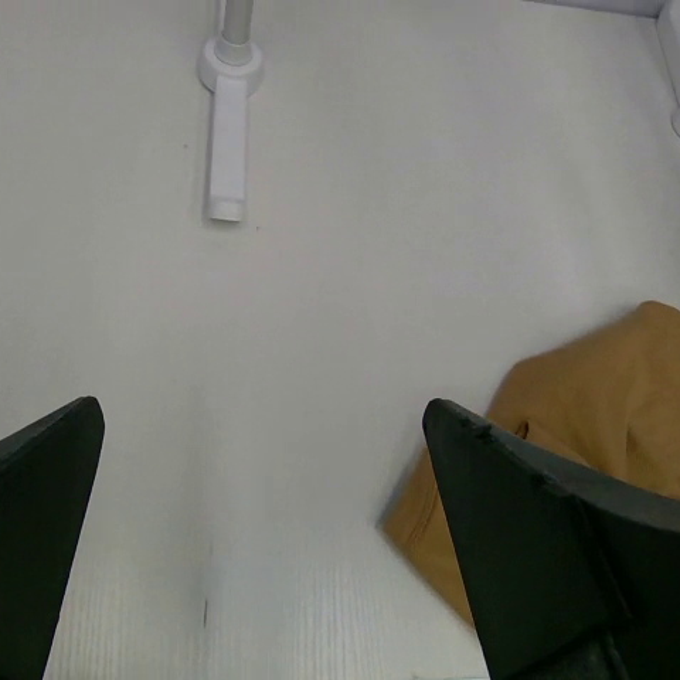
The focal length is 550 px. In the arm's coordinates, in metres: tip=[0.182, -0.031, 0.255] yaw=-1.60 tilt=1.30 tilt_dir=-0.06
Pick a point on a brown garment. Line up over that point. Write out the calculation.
Brown garment: at (628, 403)
Where the gripper would land: (222, 524)
Error right in the image ≈ 0.313 m
Error up in the image ≈ 0.098 m
Image right, in the arm's axes = (cos(yaw), sin(yaw)) = (cos(-1.60), sin(-1.60)) = (-0.029, -1.000)
Image up, in the arm's axes = (-sin(yaw), cos(yaw)) = (1.000, -0.029)
Move = error right × image right + error up × image up = 0.313 × (-0.029, -1.000) + 0.098 × (1.000, -0.029) = (0.089, -0.316) m
New position = tip + move = (0.182, -0.031) + (0.089, -0.316) = (0.271, -0.347) m
Distance to move = √(0.089² + (-0.316)²) = 0.328 m
Lined up to begin with (within 0.02 m)? 0.328 ≥ 0.02, so no
